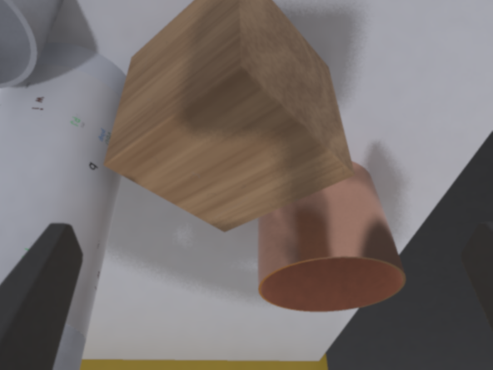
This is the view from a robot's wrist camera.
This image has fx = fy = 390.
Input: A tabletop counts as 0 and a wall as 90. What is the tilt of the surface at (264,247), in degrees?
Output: 88°
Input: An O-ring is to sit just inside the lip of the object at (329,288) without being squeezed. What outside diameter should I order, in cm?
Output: 7.4 cm
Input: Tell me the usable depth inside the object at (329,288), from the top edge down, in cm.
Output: 6.0 cm
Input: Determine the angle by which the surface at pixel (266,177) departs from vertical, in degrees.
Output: 90°
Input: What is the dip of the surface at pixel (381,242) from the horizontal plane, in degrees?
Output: 88°
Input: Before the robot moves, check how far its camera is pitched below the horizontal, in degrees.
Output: 36°
